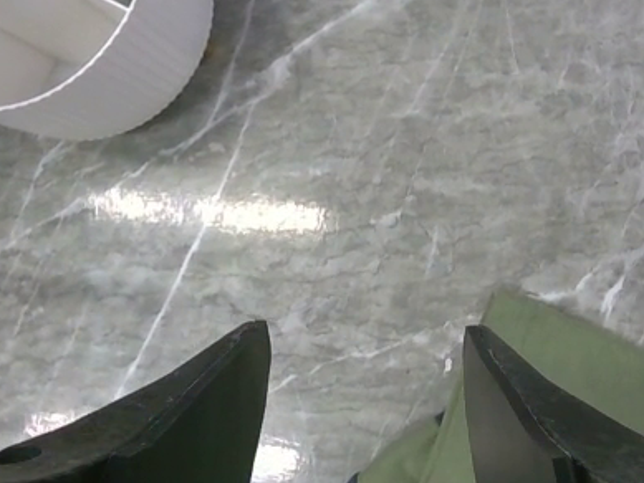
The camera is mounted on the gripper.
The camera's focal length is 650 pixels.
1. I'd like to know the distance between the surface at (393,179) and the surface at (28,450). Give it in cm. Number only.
28.5
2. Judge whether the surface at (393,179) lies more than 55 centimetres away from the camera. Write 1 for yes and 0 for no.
0
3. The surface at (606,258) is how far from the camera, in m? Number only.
0.323
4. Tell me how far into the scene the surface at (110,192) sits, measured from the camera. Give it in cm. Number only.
38.7
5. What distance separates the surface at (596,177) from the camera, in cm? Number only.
32.7
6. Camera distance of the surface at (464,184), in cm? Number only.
34.2
